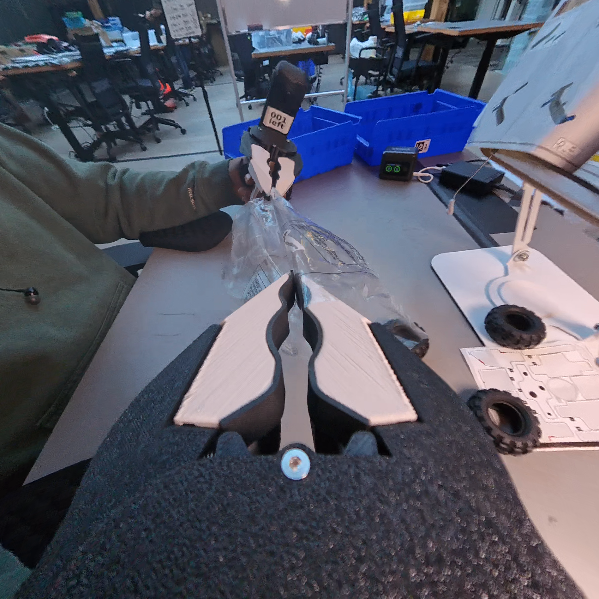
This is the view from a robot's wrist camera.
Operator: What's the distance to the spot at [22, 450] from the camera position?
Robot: Close to 27.1 cm.
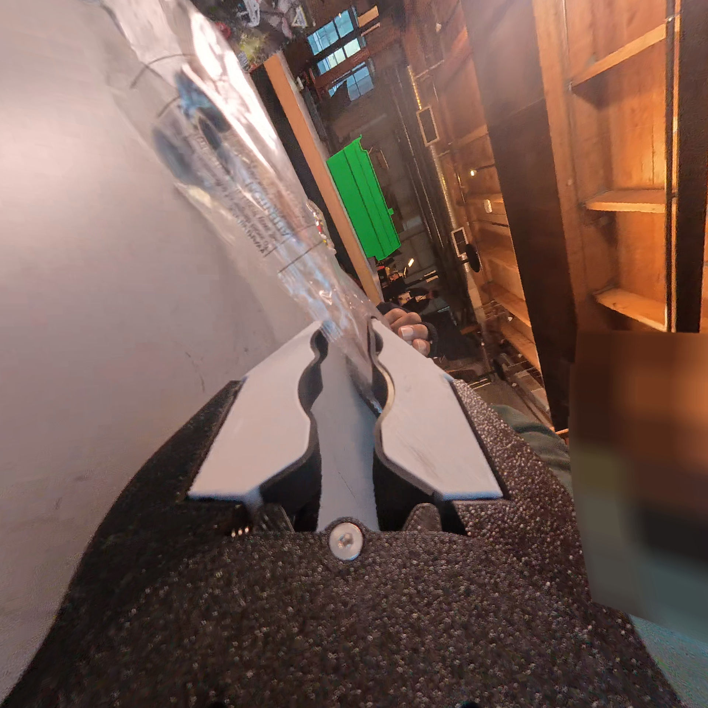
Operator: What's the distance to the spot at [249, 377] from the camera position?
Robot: Close to 9.7 cm.
